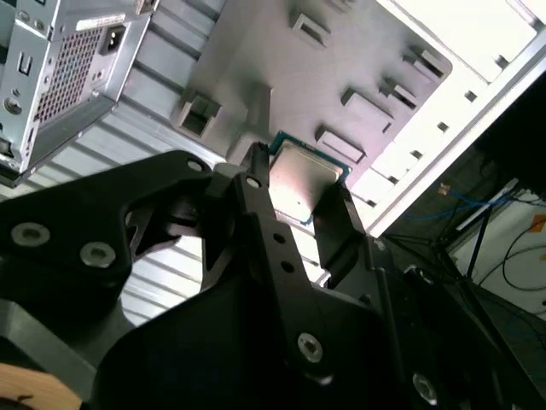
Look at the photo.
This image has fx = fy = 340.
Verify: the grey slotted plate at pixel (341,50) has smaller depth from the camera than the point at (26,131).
No.

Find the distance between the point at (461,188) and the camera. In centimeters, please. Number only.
139.1

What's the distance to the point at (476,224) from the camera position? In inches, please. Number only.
50.7

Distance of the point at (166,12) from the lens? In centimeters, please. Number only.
31.0

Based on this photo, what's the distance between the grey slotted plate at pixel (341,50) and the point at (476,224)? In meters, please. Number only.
1.225

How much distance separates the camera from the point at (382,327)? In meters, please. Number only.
0.081

